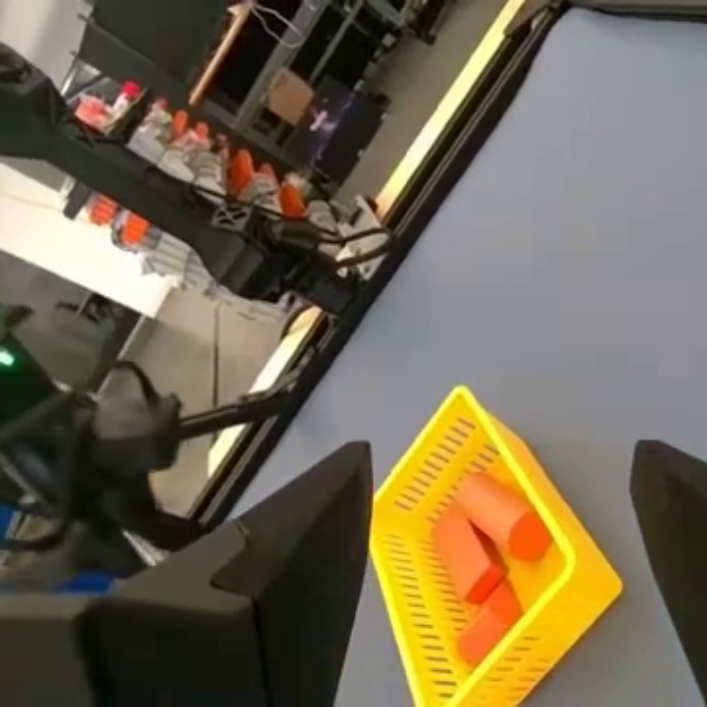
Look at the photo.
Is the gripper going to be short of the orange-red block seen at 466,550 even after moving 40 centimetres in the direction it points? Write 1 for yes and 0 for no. 0
